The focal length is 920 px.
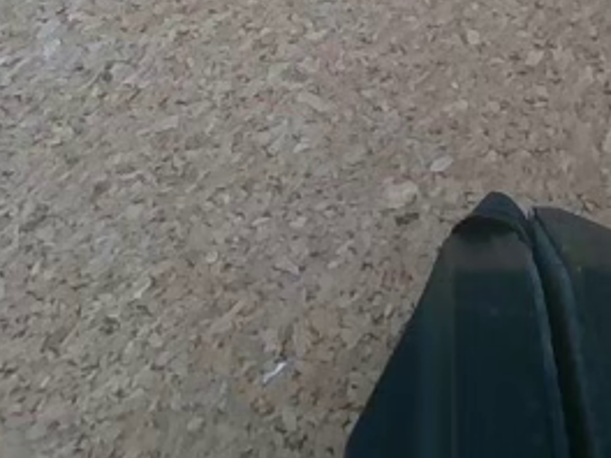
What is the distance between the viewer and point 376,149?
11.7 cm

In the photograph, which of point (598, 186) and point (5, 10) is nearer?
point (598, 186)

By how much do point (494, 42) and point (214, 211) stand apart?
0.154 feet

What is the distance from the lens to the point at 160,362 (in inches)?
4.02

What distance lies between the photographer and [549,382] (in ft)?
0.225

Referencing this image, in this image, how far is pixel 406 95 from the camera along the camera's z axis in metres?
0.122

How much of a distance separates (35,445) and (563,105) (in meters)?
0.075

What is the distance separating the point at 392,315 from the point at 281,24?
5.2cm

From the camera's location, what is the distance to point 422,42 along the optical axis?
12.8 centimetres

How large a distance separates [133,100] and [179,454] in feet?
0.169

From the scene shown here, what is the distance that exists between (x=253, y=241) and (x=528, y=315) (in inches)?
1.68

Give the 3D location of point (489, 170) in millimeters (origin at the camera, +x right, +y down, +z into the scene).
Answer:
(23, -7, 113)

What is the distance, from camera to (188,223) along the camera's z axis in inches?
4.45

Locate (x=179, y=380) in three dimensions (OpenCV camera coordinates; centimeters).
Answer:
(-1.3, 1.6, 10.1)

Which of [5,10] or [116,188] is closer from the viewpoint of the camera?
[116,188]

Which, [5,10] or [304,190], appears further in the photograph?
[5,10]

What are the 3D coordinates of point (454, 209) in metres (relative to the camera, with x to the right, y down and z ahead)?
(0.018, -0.002, 0.110)

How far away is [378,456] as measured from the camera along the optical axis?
7.2cm

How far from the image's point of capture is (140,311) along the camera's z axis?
10.6 centimetres

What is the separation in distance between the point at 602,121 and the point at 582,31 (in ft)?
0.059

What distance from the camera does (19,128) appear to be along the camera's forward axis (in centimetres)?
12.5
